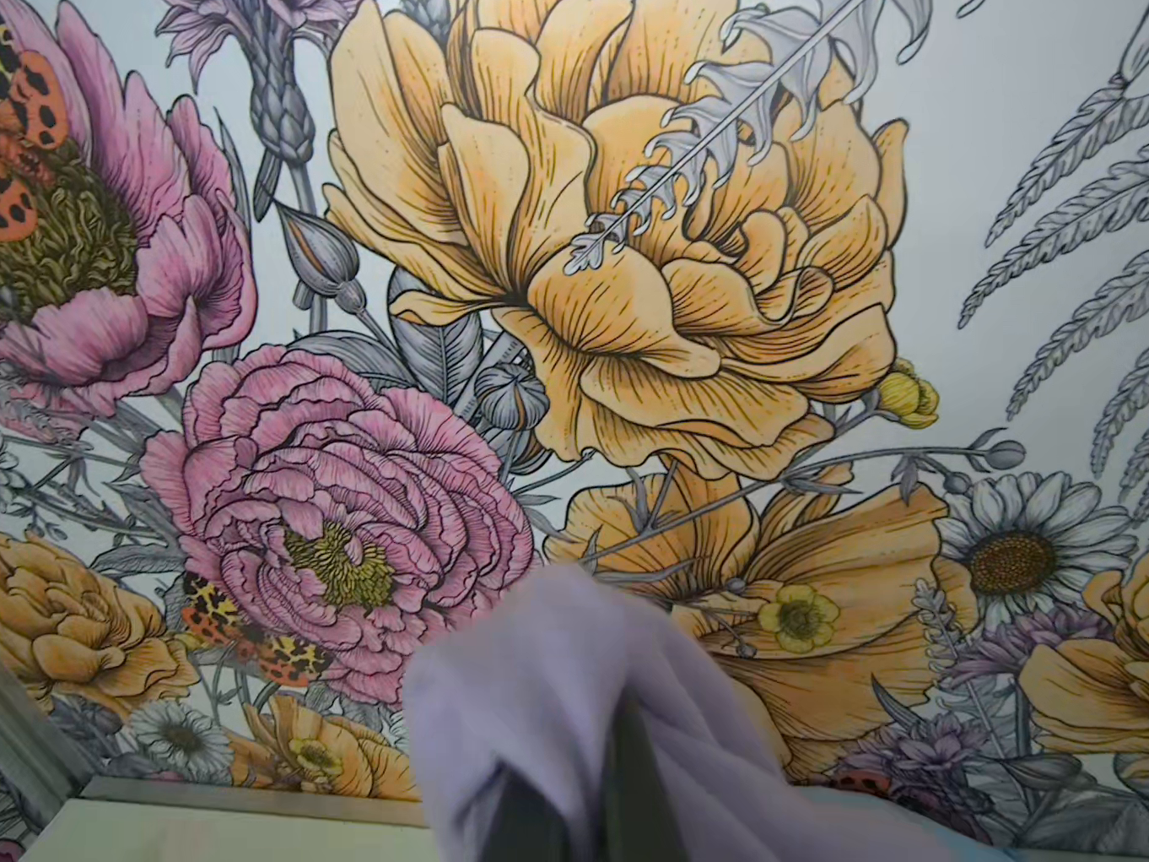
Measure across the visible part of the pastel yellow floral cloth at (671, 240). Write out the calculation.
Physical size: about 33.1 cm
Endpoints: (401, 13), (856, 396)
Size in the image = sqrt((856 - 401)^2 + (396 - 13)^2) = 595 px
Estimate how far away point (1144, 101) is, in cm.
26.4
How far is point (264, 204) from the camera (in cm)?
35.9
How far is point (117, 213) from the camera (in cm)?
37.7
